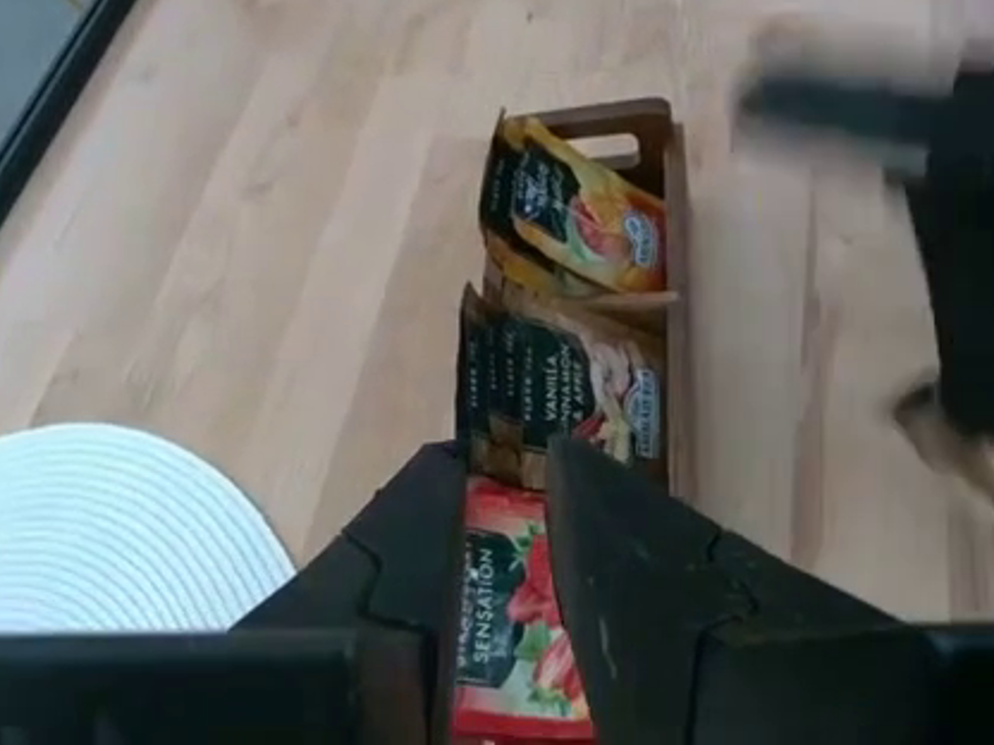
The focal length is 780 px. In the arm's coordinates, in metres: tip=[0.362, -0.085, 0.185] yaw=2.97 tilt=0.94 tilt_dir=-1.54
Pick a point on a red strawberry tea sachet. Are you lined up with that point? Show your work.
Red strawberry tea sachet: pixel (522, 705)
Spot straight below the gripper: (603, 665)
Error right in the image ≈ -0.020 m
Error up in the image ≈ -0.018 m
Image right, in the arm's axes = (cos(yaw), sin(yaw)) = (cos(2.97), sin(2.97)) = (-0.985, 0.171)
Image up, in the arm's axes = (-sin(yaw), cos(yaw)) = (-0.171, -0.985)
Move = error right * image right + error up * image up = -0.020 * (-0.985, 0.171) + (-0.018) * (-0.171, -0.985) = (0.023, 0.014) m
Target = tip + move = (0.362, -0.085) + (0.023, 0.014) = (0.385, -0.071) m
Length of the move = sqrt(0.023^2 + 0.014^2) = 0.027 m
Lined up (within 0.02 m)? 0.027 >= 0.02, so no
